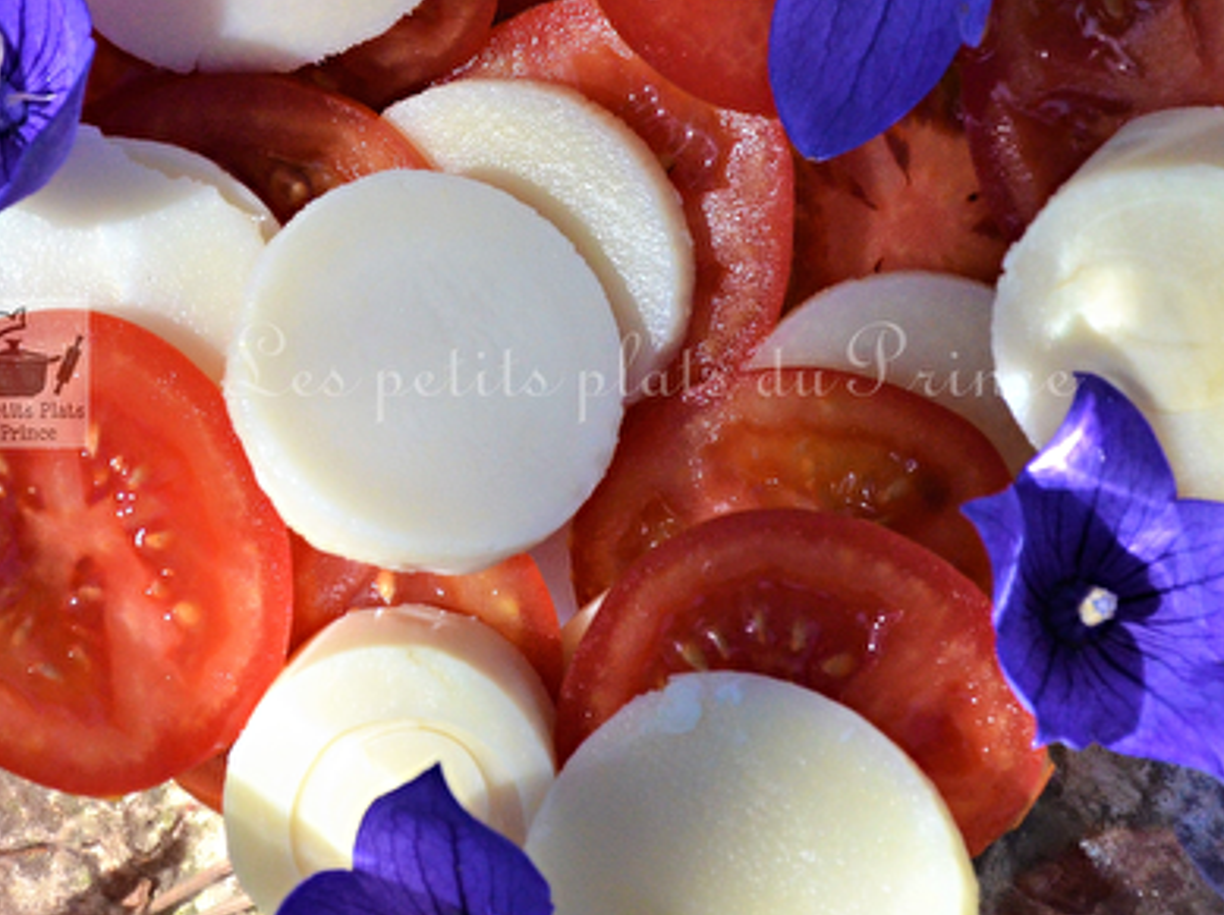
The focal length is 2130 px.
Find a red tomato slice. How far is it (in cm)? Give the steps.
Position in the image: (822, 646)
Edges: (621, 583), (1030, 715)
Size in the image = √((1030 - 621)² + (715 - 583)²) = 430 px
Real size ≈ 5.2 cm
Depth = focal length × real size / size in the image = 2130 × 5.2 / 430 = 25.8 cm
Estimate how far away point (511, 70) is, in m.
0.279
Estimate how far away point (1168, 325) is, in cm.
25.1
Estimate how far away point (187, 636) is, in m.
0.261
